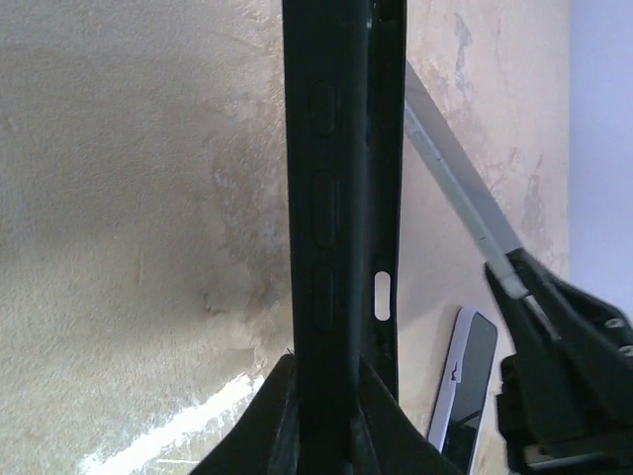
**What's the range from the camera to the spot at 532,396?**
171 millimeters or so.

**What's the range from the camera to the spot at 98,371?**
123 millimeters or so.

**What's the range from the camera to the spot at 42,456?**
113 millimeters or so.

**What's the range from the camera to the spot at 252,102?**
161 millimeters or so.

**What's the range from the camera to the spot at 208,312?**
151 millimeters or so.

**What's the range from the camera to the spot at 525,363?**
172 millimeters or so.

